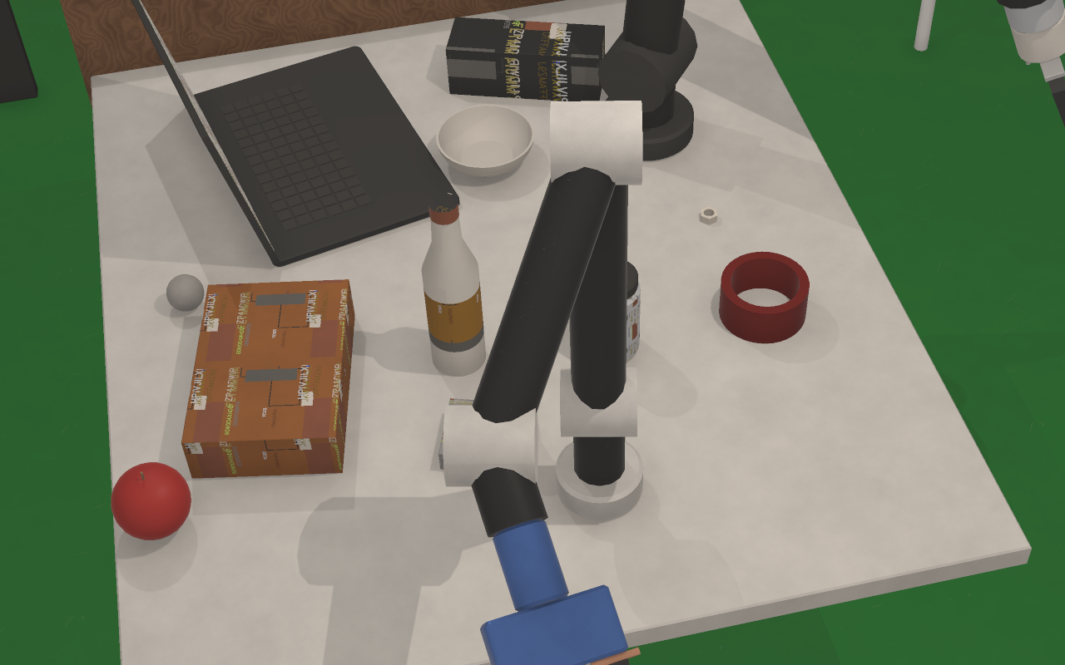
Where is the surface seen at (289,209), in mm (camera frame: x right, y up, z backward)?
(-295, 149, -1951)

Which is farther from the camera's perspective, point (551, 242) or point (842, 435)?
point (842, 435)

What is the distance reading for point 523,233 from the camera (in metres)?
1.925

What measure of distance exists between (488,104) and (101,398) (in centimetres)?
113.1

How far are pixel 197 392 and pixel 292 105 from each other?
536mm

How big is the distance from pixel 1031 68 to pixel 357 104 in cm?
181.5

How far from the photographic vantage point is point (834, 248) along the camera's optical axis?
188.9 cm

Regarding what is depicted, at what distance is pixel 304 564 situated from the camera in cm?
160.7

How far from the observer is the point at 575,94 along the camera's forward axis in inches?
81.97

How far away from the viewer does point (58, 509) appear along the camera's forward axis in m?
2.657

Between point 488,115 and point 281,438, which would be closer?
point 281,438

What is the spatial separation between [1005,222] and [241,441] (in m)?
1.867

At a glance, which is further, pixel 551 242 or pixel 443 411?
pixel 443 411

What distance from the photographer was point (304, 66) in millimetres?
2145

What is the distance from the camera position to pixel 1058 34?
1.634 m

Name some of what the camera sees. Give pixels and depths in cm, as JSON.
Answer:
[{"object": "nut", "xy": [710, 218], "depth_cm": 191.7}]

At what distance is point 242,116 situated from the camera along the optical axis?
2075 millimetres

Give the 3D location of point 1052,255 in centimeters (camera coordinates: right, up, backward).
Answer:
(96.3, 14.2, -297.9)
